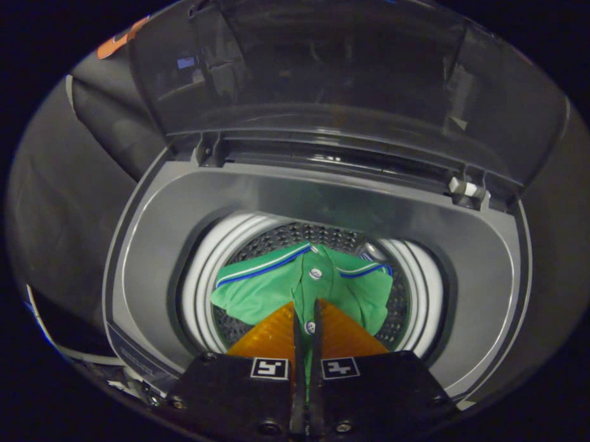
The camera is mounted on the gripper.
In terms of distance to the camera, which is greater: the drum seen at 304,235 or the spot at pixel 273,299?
The drum seen at 304,235 is deeper.
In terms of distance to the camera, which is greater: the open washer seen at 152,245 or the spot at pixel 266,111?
The open washer seen at 152,245 is deeper.
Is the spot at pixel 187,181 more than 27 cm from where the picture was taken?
no
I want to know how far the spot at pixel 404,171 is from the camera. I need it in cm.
It's 14.9 cm away.
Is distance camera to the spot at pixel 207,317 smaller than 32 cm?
yes
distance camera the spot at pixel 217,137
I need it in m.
That's 0.166 m.
